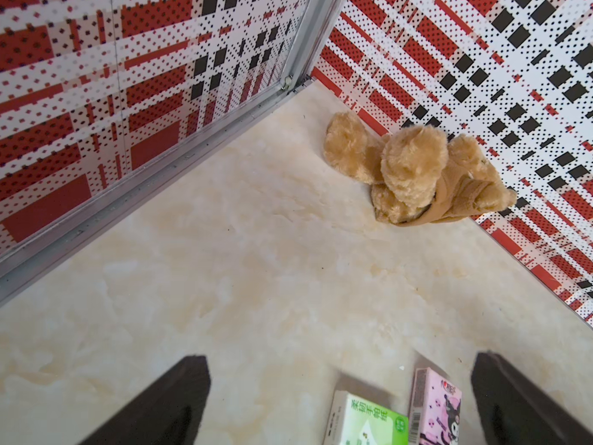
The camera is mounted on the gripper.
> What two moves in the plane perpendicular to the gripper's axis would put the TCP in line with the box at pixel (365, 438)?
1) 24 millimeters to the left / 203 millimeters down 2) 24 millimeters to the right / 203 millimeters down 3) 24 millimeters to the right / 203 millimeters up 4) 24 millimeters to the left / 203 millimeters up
2
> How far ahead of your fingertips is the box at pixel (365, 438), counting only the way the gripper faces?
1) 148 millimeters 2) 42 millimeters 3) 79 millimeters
3
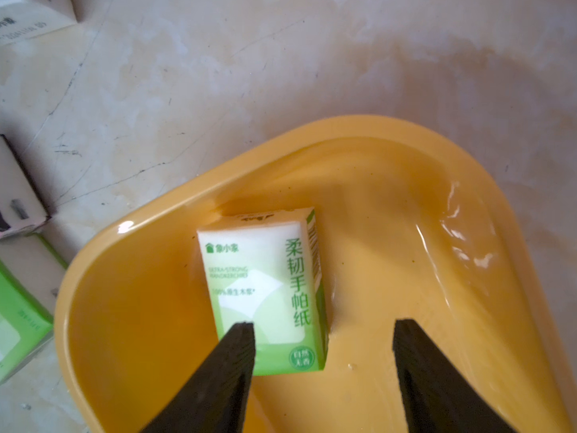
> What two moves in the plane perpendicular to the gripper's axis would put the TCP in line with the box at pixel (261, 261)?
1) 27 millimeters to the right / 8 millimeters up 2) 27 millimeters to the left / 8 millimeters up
2
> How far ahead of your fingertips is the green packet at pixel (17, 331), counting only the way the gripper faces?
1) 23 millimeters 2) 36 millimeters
2
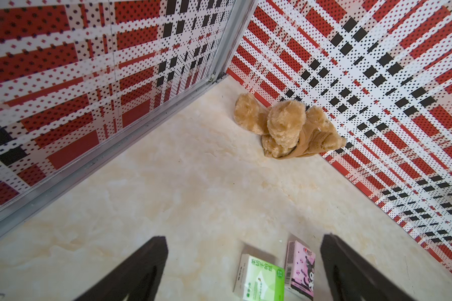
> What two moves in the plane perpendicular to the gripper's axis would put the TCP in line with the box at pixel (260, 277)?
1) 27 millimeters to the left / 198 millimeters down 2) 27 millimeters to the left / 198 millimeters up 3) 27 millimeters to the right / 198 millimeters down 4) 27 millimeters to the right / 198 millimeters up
3
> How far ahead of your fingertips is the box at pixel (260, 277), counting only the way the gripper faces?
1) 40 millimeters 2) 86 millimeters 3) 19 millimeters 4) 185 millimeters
2
